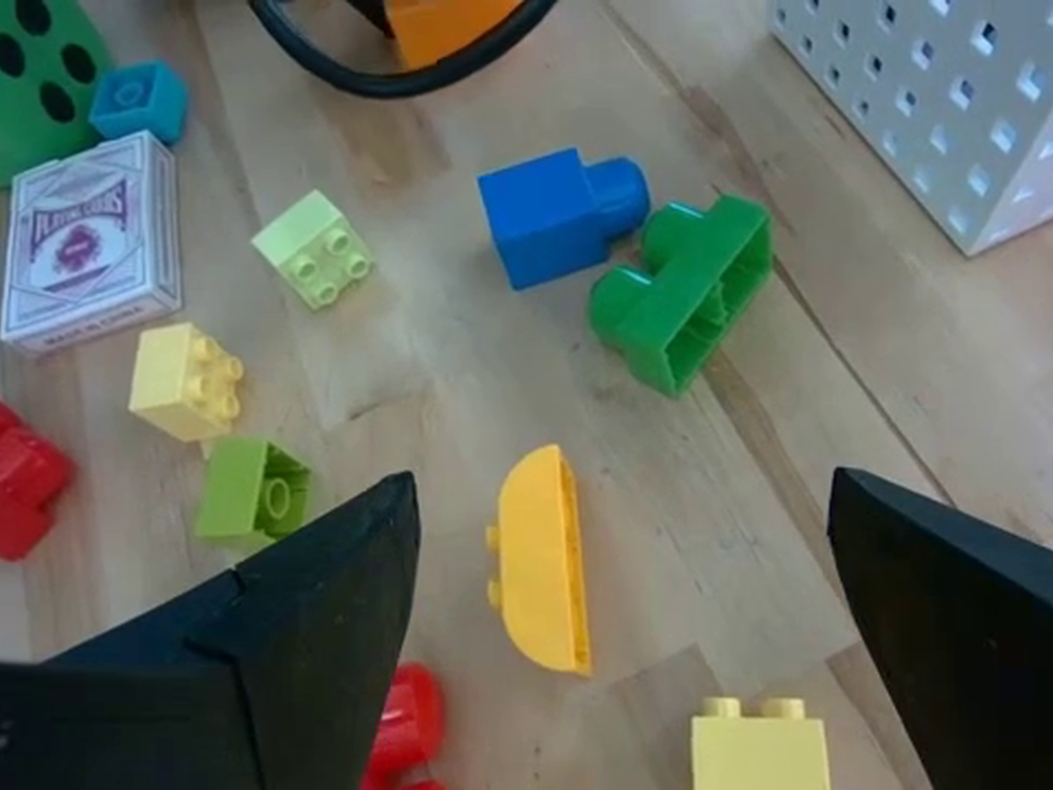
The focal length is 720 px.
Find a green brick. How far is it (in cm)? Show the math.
Location: (667, 308)
Endpoints: (626, 356), (740, 201)
Size in the image = √((740 − 626)² + (356 − 201)²) = 192 px
Actual size ≈ 6.5 cm
Distance from the camera = focal length × actual size ÷ size in the image = 720 × 6.5 ÷ 192 = 24.4 cm
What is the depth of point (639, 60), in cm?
31.8
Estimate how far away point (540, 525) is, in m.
0.204
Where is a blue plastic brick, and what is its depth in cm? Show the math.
Location: (564, 207)
Endpoints: (492, 235), (645, 187)
Size in the image = √((645 − 492)² + (235 − 187)²) = 160 px
Actual size ≈ 5.8 cm
Distance from the camera = focal length × actual size ÷ size in the image = 720 × 5.8 ÷ 160 = 26.1 cm
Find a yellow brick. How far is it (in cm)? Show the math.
Location: (189, 374)
Endpoints: (178, 437), (196, 329)
Size in the image = √((196 − 178)² + (437 − 329)²) = 109 px
Actual size ≈ 4.0 cm
Distance from the camera = focal length × actual size ÷ size in the image = 720 × 4.0 ÷ 109 = 26.4 cm
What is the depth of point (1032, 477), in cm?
21.8
